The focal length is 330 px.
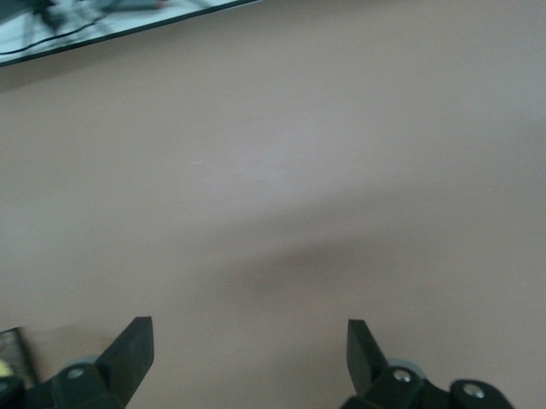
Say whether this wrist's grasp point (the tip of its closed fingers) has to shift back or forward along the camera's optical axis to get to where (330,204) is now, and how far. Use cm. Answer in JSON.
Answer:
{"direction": "forward", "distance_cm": 34.1}

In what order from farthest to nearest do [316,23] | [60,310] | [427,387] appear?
[60,310]
[316,23]
[427,387]

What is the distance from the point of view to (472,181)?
49.7 centimetres

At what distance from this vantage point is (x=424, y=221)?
503mm

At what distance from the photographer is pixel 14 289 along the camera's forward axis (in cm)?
52.1

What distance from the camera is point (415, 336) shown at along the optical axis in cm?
51.3

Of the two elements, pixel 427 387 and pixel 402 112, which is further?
pixel 402 112

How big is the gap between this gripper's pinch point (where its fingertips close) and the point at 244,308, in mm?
369

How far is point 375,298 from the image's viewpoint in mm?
512

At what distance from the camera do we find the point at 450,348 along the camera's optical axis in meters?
0.513

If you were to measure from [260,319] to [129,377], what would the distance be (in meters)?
0.409

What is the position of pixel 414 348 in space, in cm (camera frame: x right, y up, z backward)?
(21.8, -22.4, -51.4)

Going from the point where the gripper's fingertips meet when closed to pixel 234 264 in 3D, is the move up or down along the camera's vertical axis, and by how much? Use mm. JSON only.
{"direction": "down", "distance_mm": 32}

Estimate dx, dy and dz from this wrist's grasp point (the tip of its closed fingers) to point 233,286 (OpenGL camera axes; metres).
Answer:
(-0.054, -0.067, -0.352)

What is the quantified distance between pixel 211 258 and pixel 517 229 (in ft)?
1.549

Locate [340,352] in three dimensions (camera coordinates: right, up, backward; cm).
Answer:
(10.3, -23.1, -51.8)

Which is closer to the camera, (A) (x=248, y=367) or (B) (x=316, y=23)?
(B) (x=316, y=23)

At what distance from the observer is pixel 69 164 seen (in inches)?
20.03

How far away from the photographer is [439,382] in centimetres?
51.5

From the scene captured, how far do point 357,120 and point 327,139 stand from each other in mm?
54

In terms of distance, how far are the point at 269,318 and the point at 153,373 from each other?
209 millimetres

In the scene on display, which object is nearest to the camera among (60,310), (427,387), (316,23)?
(427,387)

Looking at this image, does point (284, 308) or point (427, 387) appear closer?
point (427, 387)

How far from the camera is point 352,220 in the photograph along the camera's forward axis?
0.505 metres

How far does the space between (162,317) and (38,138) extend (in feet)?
1.112

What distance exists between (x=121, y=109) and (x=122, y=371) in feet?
1.550

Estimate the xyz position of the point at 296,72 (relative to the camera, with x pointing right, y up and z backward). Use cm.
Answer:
(3.2, 20.2, -49.5)
